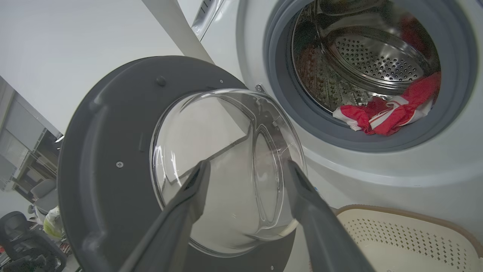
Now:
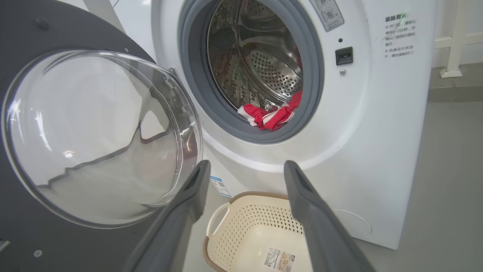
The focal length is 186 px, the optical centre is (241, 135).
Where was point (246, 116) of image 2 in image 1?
[345, 119]
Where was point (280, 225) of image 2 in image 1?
[404, 245]
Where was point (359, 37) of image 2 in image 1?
out of view
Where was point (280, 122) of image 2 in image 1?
[399, 124]
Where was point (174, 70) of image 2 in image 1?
[261, 86]
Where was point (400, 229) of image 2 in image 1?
out of view
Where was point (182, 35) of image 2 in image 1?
[265, 48]
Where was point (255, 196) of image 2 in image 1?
[366, 211]
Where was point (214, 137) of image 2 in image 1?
[309, 148]
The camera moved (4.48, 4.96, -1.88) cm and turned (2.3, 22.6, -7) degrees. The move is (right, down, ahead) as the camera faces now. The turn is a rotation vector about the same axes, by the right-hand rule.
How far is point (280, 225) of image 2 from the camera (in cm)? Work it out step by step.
Match in image 1: (404, 245)
Lens distortion: too large to triangulate
Depth by eye ≈ 51.2 cm
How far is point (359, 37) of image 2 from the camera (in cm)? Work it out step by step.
Match in image 1: out of view, so can't triangulate
Depth by eye ≈ 22.3 cm
